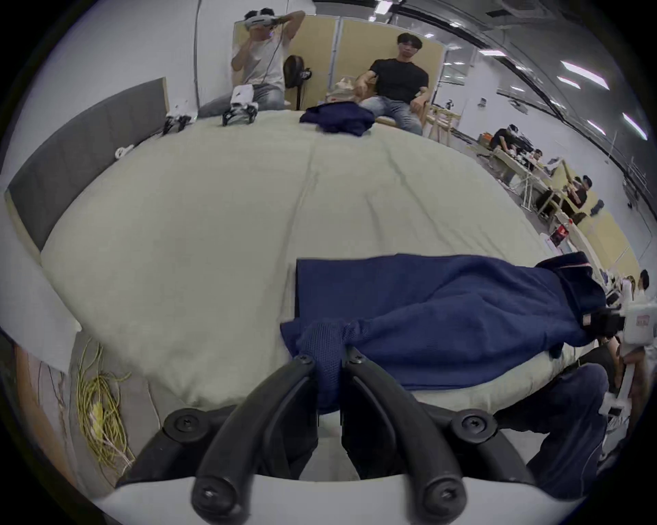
(1) From the camera, how far is pixel (274, 314)? I need it in cm. Digits only.
Solution: 19.2
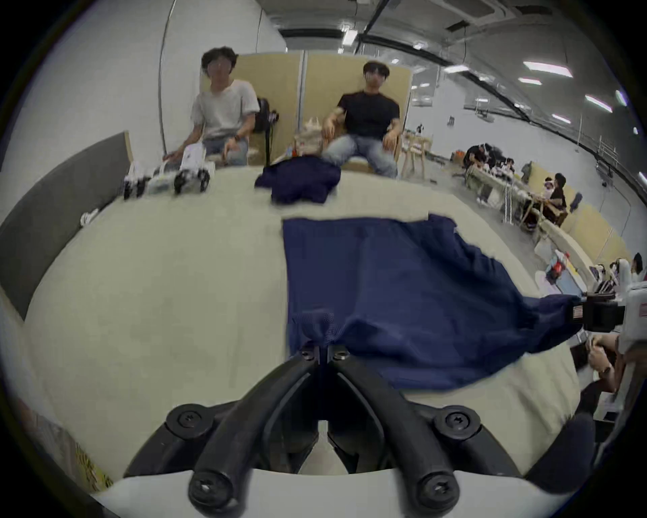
(2) From the camera, how far is pixel (161, 268)? I need it in cm. Digits only.
Solution: 31.3
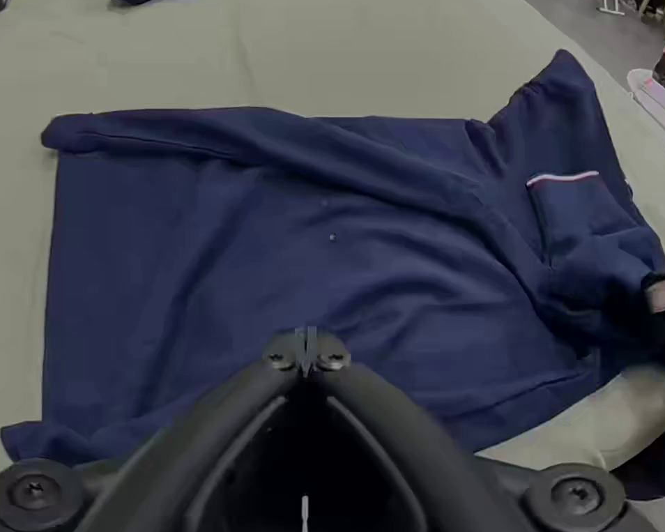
(3) From the camera, how far is pixel (310, 13)? I need it in cm. Digits only.
Solution: 53.6
